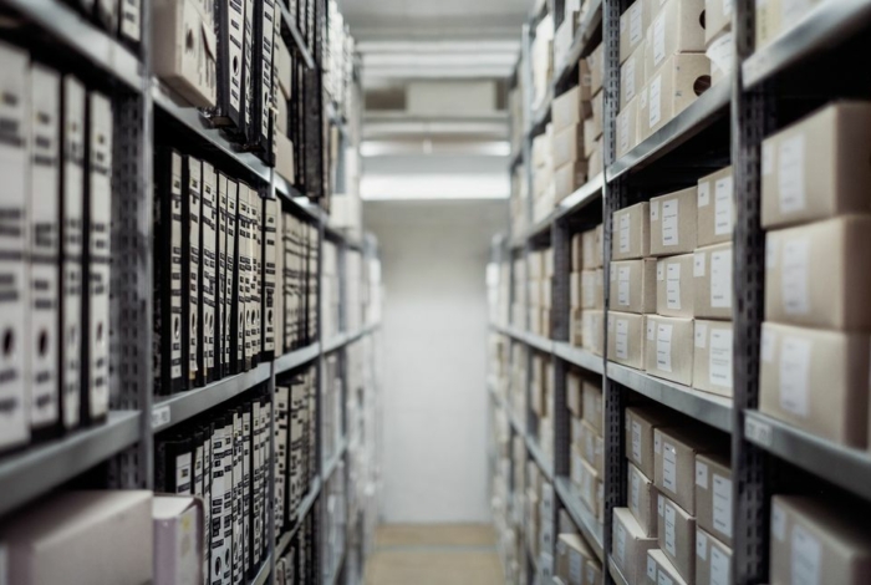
**Question:** What's the z-distance of the archive shelf located at (x=580, y=514) from the camera (m)?
**Answer:** about 2.81 meters

**Question:** What's the z-distance of the surface at (x=8, y=146) from the camera (m)?
**Answer:** about 1.53 meters

**Question:** What's the z-distance of the surface at (x=34, y=101) from the camera (m)?
**Answer:** about 1.58 meters

**Question:** What's the z-distance of the surface at (x=745, y=204) from the camera (m)?
**Answer:** about 1.86 meters

**Question:** What's the z-distance of the surface at (x=814, y=321) from the camera (m)?
**Answer:** about 1.72 meters

